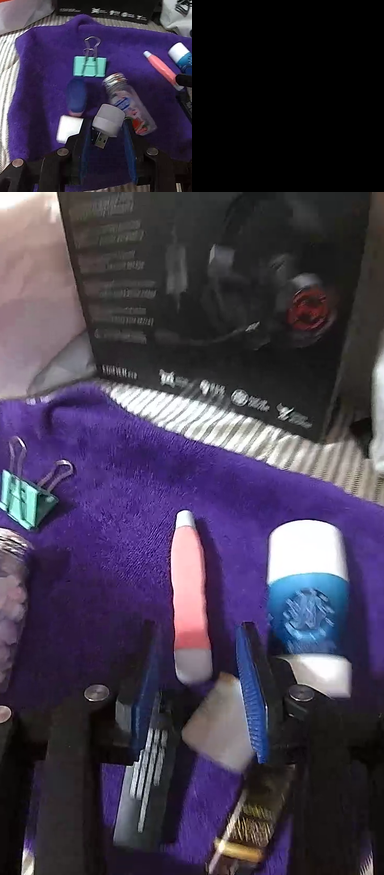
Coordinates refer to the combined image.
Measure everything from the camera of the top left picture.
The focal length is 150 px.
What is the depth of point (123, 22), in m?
0.305
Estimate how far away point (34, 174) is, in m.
0.062
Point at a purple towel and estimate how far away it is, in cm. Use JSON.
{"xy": [50, 52], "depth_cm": 19.7}
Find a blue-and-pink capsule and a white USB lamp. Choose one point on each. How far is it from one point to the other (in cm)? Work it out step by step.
Blue-and-pink capsule: pixel (76, 95), depth ~ 14.7 cm
White USB lamp: pixel (109, 119), depth ~ 11.1 cm
Offset in the image plane ~ 3.6 cm
Depth offset = 14.7 - 11.1 = 3.6 cm
Total distance = sqrt(offset in the image plane**2 + depth offset**2) = sqrt(3.6**2 + 3.6**2) = 5.1 cm
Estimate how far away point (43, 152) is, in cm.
13.1
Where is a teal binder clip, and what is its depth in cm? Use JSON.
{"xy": [90, 66], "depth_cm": 19.7}
